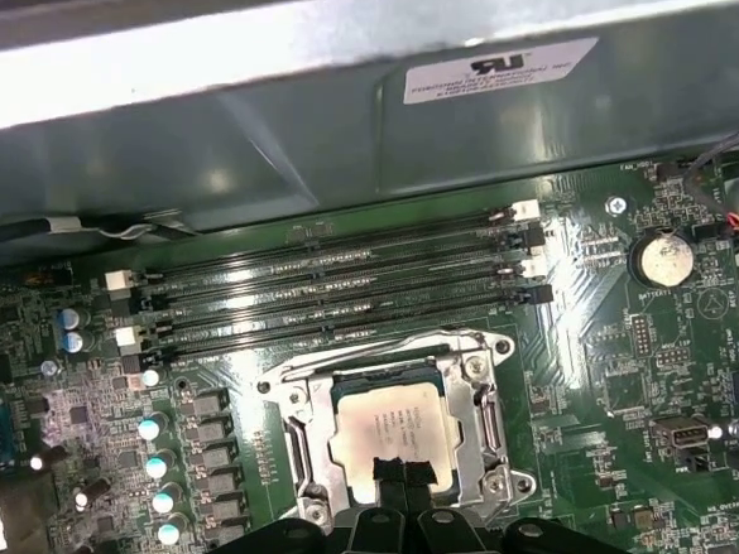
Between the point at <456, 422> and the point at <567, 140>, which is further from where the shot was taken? The point at <456, 422>.
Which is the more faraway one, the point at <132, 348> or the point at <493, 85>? The point at <132, 348>.
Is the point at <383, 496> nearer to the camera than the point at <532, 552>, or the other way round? The point at <532, 552>.
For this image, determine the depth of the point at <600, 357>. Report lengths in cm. 19.6 cm.
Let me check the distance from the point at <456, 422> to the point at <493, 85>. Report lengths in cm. 13.5 cm.
